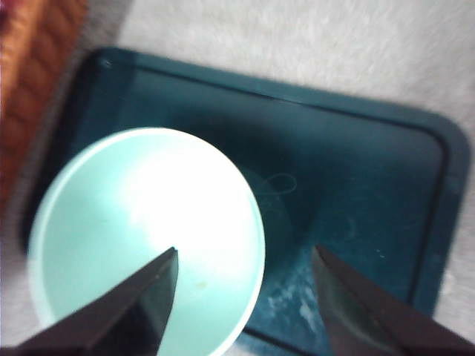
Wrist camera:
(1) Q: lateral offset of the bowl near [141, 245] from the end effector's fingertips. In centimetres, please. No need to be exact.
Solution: 7 left
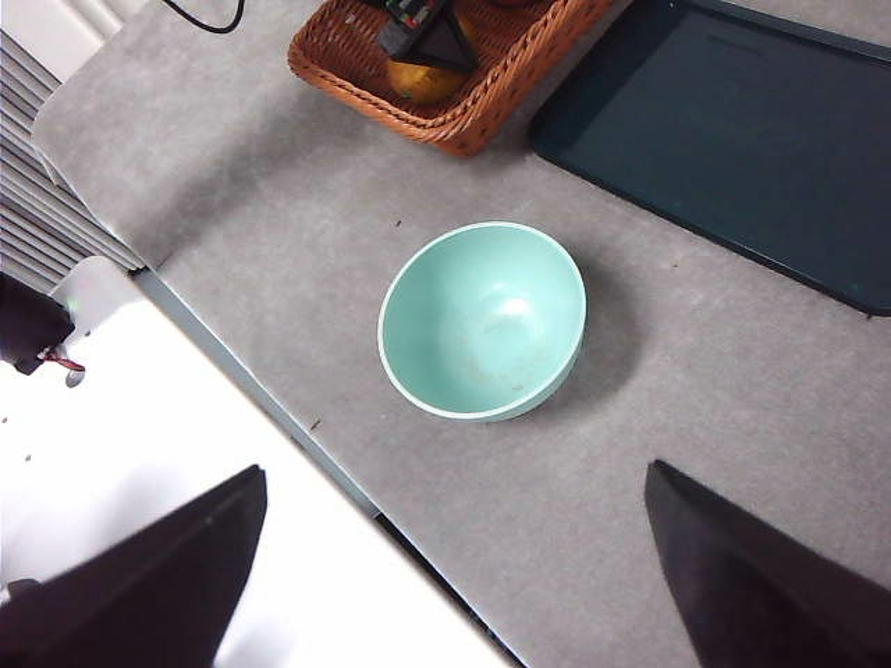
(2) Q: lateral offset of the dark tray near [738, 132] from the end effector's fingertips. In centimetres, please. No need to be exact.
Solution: 18 right
